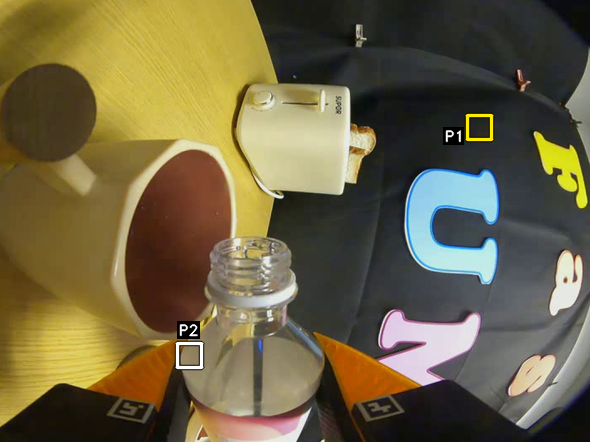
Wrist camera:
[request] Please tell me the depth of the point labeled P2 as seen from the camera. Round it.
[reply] 4 in.
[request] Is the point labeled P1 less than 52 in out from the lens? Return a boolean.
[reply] True
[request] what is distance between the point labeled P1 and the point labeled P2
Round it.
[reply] 39 in.
